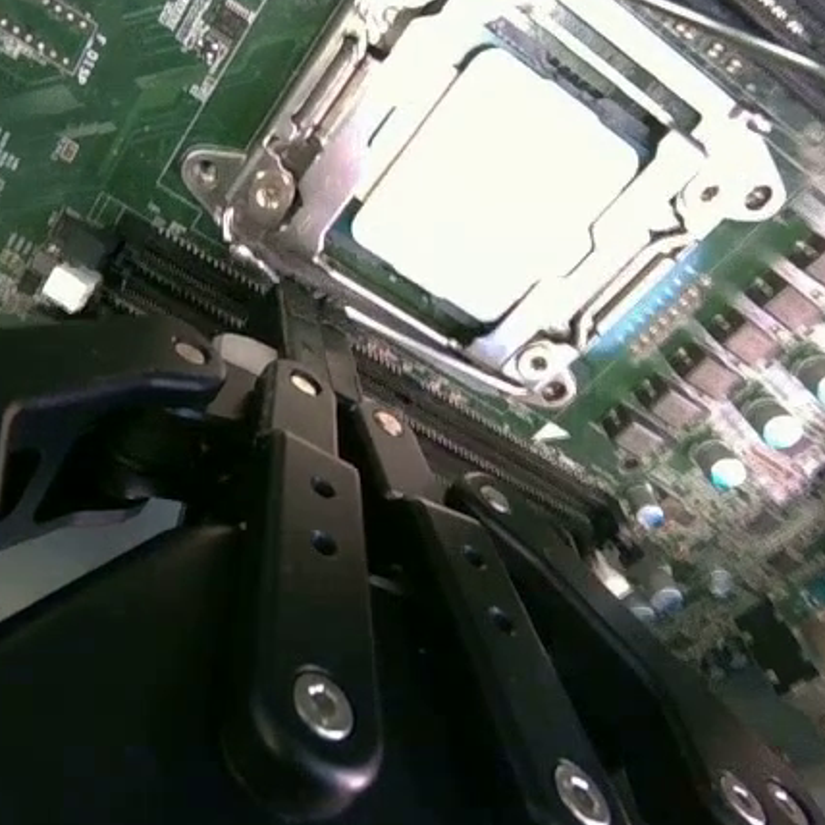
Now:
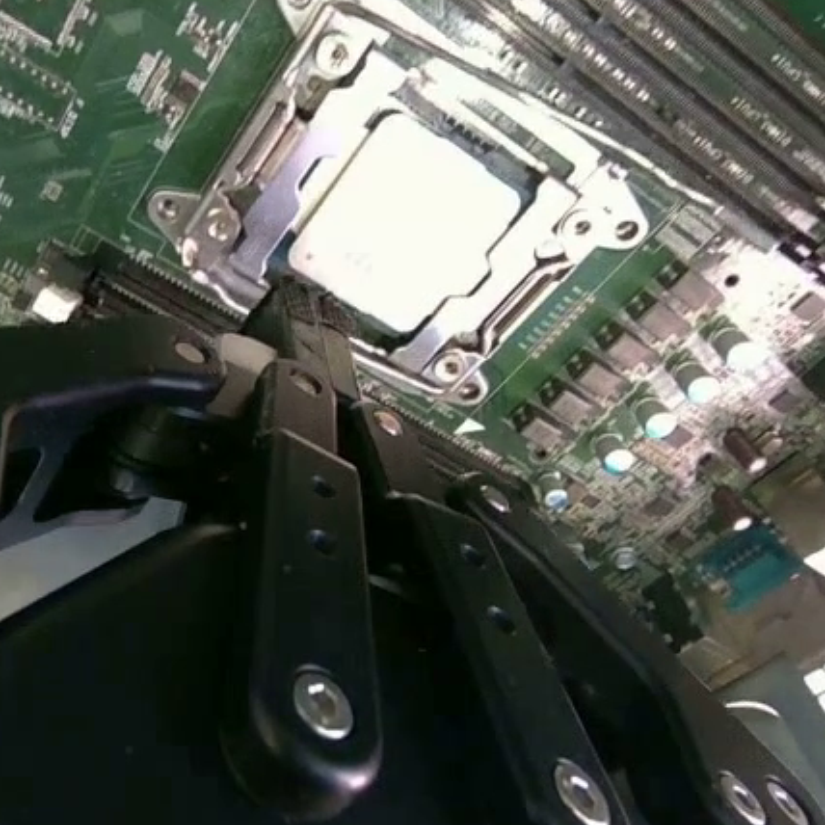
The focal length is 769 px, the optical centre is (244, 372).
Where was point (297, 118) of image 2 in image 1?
[369, 56]
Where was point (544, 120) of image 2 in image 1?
[670, 58]
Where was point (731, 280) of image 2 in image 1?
out of view
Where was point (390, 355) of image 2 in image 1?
[466, 348]
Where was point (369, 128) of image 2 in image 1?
[458, 68]
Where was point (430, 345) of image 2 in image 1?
[515, 337]
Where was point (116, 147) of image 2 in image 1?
[145, 95]
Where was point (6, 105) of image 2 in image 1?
[12, 42]
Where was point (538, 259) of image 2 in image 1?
[652, 233]
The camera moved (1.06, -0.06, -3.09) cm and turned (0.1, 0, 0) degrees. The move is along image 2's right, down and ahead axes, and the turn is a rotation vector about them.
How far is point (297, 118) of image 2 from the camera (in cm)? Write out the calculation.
Match in image 1: (369, 56)
Lens distortion: small
Without the rotation = (369, 56) rotated by (-0.1, 0, 0) degrees = (369, 58)
Shift in x = 369 - 297 = 72 px
Pixels from centre = 369 - 244 = 125 px
Depth = (focal length * move right - pixels from centre * move ahead) / shift = (769 * 1.06 - 125 * (-3.09)) / 72 = (815.14 - (-386.25)) / 72 = 1201.39 / 72 = 16.7 cm
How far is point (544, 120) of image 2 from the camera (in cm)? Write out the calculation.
Match in image 1: (670, 58)
Lens distortion: small
Without the rotation = (670, 58) rotated by (-0.1, 0, 0) degrees = (670, 60)
Shift in x = 670 - 544 = 126 px
Pixels from centre = 670 - 244 = 426 px
Depth = (focal length * move right - pixels from centre * move ahead) / shift = (769 * 1.06 - 426 * (-3.09)) / 126 = (815.14 - (-1316.34)) / 126 = 2131.48 / 126 = 16.9 cm
